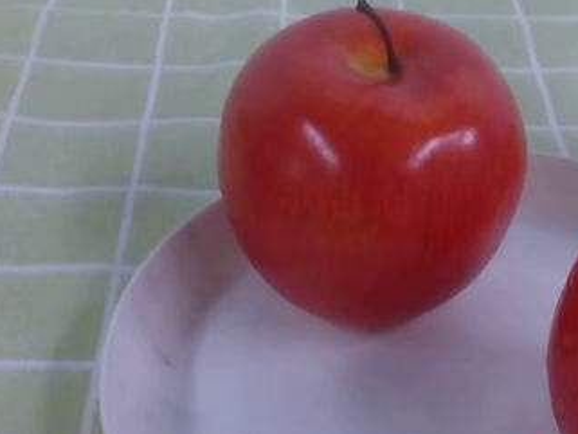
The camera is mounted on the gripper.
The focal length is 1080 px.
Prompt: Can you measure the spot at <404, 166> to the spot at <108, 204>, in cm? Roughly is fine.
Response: About 13 centimeters

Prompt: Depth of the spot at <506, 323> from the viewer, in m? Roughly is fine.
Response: About 0.31 meters

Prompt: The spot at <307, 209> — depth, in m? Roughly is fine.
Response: About 0.26 meters

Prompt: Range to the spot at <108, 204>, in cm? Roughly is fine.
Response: About 35 centimeters

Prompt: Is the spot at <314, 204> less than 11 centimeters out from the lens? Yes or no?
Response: No

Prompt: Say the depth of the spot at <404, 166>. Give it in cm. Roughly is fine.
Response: About 26 centimeters

